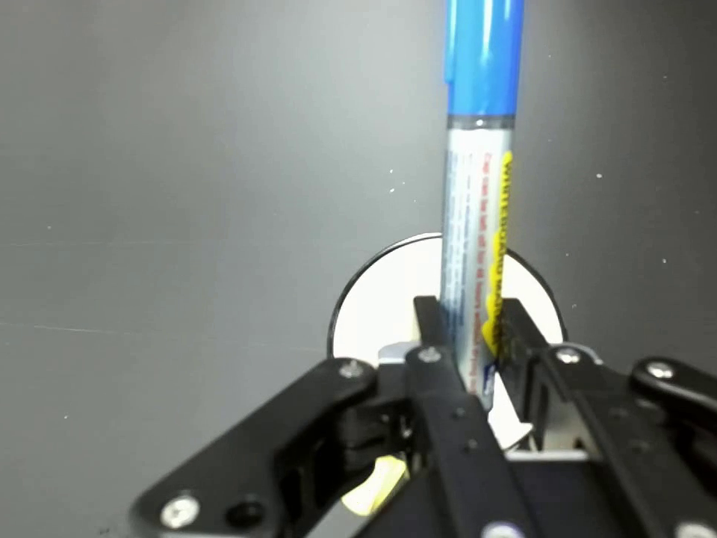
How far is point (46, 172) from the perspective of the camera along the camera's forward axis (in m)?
0.391

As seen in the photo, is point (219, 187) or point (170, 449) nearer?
point (170, 449)

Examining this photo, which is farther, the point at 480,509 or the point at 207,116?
the point at 207,116

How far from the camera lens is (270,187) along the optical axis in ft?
1.159

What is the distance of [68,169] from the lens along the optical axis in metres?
0.388

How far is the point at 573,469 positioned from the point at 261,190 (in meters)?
0.292

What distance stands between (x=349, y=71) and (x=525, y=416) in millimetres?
287

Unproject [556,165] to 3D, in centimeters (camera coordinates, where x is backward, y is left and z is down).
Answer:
(-32.1, -11.7, -6.1)

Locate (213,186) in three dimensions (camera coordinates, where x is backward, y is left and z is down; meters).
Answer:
(-0.362, 0.095, -0.054)

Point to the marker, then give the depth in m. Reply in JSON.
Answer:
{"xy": [478, 201], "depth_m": 0.145}

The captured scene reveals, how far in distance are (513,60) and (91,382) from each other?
0.310m

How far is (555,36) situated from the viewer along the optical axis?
0.344 m

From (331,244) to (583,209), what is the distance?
5.83 inches

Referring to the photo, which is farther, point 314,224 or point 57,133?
point 57,133

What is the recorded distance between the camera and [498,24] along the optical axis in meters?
0.134

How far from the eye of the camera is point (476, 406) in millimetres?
100

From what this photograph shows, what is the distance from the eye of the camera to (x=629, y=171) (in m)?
0.311

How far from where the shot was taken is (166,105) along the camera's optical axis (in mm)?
388
